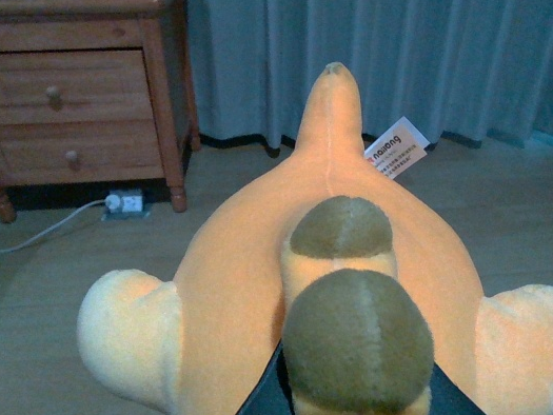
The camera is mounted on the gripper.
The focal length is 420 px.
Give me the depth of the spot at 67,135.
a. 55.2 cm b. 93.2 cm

b

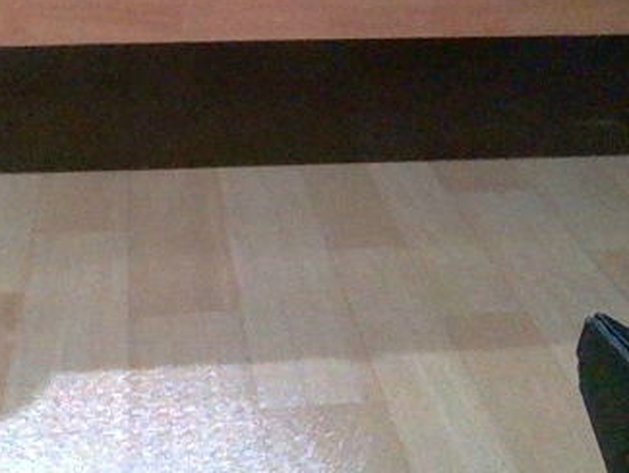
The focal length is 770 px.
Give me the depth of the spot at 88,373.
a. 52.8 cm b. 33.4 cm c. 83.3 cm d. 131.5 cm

c

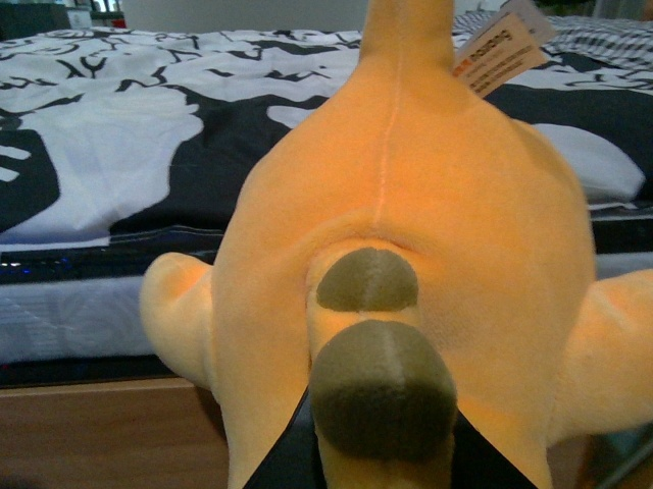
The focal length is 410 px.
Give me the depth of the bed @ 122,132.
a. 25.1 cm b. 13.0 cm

a

